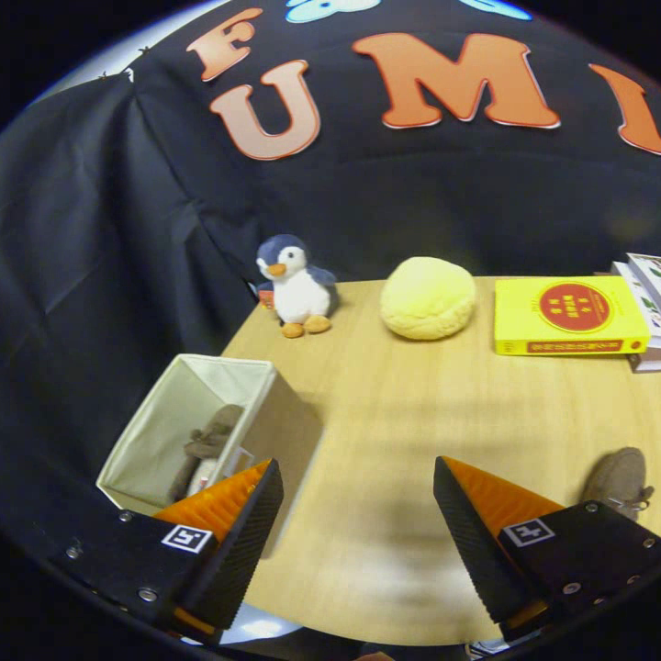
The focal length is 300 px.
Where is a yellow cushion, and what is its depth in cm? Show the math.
Location: (428, 297)
Edge pixels: (379, 299), (476, 299)
Apparent size = 476 - 379 = 97 px
Real size ~ 16.3 cm
Depth = focal length * real size / apparent size = 300 * 16.3 / 97 = 50.4 cm
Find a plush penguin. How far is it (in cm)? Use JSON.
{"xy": [298, 286], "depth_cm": 58.3}
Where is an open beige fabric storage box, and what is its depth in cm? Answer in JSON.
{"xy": [178, 424], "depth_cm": 39.1}
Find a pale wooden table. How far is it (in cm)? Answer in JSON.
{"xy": [385, 431], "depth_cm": 41.2}
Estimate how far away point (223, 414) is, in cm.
42.7
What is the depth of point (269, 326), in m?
0.70
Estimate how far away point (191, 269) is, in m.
0.88
